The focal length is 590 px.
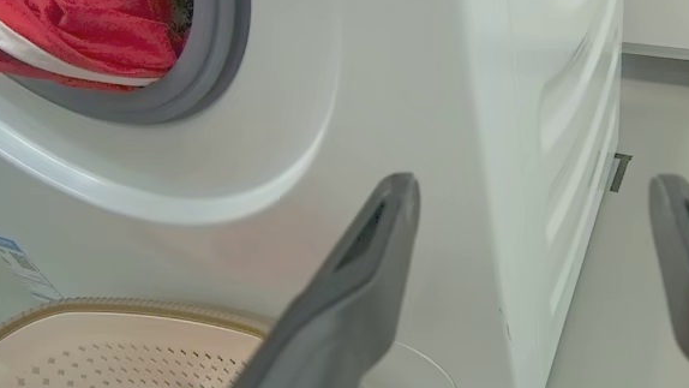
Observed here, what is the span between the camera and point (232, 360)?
0.552 meters

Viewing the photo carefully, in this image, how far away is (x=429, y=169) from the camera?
1.091 feet

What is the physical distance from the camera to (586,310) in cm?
61.1

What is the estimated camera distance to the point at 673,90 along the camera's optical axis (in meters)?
0.893

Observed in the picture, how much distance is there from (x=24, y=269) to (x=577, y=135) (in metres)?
0.613

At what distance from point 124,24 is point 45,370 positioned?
366mm

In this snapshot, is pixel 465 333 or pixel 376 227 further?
pixel 465 333

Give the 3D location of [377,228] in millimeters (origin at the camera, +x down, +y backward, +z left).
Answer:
(5, -97, -5)

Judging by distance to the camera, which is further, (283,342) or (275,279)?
(275,279)

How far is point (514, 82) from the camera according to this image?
1.087 feet

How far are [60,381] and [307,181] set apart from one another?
378mm

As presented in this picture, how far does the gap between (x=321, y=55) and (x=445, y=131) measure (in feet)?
0.267

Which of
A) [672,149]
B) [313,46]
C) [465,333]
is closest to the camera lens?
[313,46]

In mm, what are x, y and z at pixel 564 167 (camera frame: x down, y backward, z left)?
(-24, -486, -187)

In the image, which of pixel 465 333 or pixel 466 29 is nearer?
pixel 466 29

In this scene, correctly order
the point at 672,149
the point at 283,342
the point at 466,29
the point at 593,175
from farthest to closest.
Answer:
the point at 672,149 > the point at 593,175 > the point at 466,29 > the point at 283,342

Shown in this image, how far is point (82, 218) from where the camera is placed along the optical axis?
0.576 m

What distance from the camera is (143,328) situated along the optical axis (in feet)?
1.900

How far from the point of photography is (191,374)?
1.944 feet

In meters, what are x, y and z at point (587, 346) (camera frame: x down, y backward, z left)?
(0.162, -0.578, -0.248)

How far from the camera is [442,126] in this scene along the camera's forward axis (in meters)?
0.309

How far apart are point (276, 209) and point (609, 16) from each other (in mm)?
418

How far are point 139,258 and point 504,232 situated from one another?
35.1 centimetres
